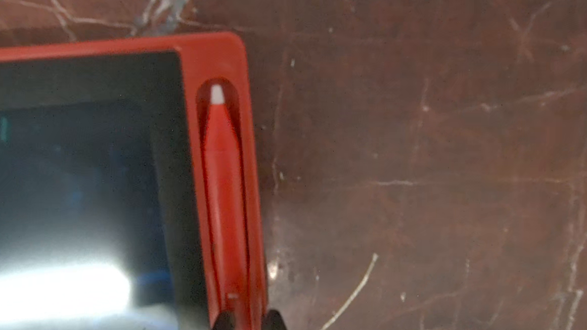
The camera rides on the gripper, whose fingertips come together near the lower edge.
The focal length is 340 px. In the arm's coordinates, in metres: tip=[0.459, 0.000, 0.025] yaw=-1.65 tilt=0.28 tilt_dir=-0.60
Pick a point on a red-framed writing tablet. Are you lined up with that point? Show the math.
Red-framed writing tablet: pixel (222, 56)
Going straight down, the gripper lands at: (247, 323)
Gap right in the picture ≈ -0.007 m
Gap up in the picture ≈ 0.070 m
Picture right, in the arm's axes = (cos(yaw), sin(yaw)) = (cos(-1.65), sin(-1.65)) = (-0.079, -0.997)
Picture up, in the arm's axes = (-sin(yaw), cos(yaw)) = (0.997, -0.079)
Move = gap right × picture right + gap up × picture up = -0.007 × (-0.079, -0.997) + 0.070 × (0.997, -0.079) = (0.070, 0.001) m
New position = tip + move = (0.459, 0.000) + (0.070, 0.001) = (0.529, 0.001) m
Length of the move = √(0.070² + 0.001²) = 0.070 m
Lined up (within 0.02 m)? 0.070 ≥ 0.02, so no
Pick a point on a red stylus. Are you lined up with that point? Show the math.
Red stylus: pixel (224, 192)
Going straight down, the gripper lands at: (247, 323)
Gap right in the picture ≈ -0.006 m
Gap up in the picture ≈ 0.038 m
Picture right, in the arm's axes = (cos(yaw), sin(yaw)) = (cos(-1.65), sin(-1.65)) = (-0.079, -0.997)
Picture up, in the arm's axes = (-sin(yaw), cos(yaw)) = (0.997, -0.079)
Move = gap right × picture right + gap up × picture up = -0.006 × (-0.079, -0.997) + 0.038 × (0.997, -0.079) = (0.038, 0.003) m
New position = tip + move = (0.459, 0.000) + (0.038, 0.003) = (0.497, 0.003) m
Length of the move = √(0.038² + 0.003²) = 0.038 m
Lined up (within 0.02 m)? 0.038 ≥ 0.02, so no
